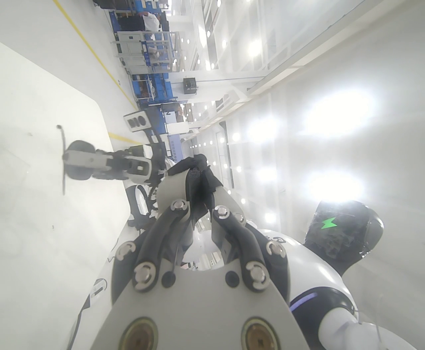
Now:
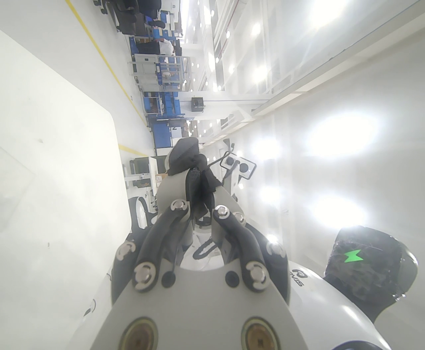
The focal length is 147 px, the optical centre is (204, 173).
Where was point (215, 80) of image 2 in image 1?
[207, 57]
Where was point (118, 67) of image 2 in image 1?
[101, 48]
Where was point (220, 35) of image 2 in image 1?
[210, 4]
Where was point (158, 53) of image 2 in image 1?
[143, 29]
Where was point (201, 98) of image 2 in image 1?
[193, 79]
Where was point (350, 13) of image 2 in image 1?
out of view
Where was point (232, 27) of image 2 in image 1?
out of view
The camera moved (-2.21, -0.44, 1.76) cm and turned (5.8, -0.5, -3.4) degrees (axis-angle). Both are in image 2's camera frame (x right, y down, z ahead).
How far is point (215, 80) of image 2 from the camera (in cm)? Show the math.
In image 1: (207, 57)
Lens distortion: small
With the camera's turn undone = (207, 57) rotated by (-5.8, 0.5, 3.4) degrees = (214, 80)
Parallax in x = 214 − 215 = -1 px, too small to triangulate
Depth by eye ≈ 617.5 cm
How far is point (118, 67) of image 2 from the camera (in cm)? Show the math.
In image 1: (101, 48)
Lens distortion: small
With the camera's turn undone = (101, 48) rotated by (-5.8, 0.5, 3.4) degrees = (117, 67)
Parallax in x = 117 − 118 = -1 px, too small to triangulate
Depth by eye ≈ 327.4 cm
